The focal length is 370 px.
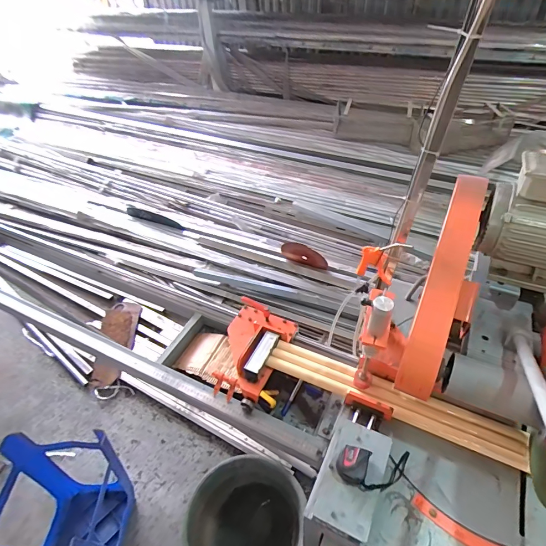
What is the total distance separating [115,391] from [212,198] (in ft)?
5.22

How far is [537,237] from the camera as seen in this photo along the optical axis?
2.484ft

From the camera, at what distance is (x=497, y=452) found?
0.78 m

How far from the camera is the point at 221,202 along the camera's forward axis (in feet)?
9.14

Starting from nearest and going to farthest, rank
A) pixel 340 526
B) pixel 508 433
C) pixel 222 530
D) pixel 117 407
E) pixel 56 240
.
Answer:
pixel 340 526
pixel 508 433
pixel 222 530
pixel 117 407
pixel 56 240

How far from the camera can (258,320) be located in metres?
1.07

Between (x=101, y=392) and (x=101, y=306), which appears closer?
(x=101, y=392)

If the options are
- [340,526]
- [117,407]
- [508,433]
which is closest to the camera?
[340,526]

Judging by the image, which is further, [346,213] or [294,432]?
[346,213]

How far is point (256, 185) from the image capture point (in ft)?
9.05

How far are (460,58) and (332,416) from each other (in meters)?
0.78

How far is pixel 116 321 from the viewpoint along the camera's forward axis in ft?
6.64

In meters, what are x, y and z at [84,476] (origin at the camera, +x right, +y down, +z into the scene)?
(-0.822, 0.887, 1.604)

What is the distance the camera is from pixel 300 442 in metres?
0.88

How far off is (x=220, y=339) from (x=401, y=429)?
555 millimetres

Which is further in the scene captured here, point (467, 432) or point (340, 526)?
point (467, 432)

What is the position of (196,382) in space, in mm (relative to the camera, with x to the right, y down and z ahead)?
(-215, 306, 1031)

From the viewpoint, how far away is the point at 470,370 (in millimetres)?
677

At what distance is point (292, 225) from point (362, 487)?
6.002 ft

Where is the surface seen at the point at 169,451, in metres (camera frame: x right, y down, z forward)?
(-0.431, 0.743, 1.535)

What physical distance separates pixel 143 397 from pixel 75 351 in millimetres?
420

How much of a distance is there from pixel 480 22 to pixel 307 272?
5.162 ft

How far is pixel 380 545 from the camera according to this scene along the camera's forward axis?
2.217 feet
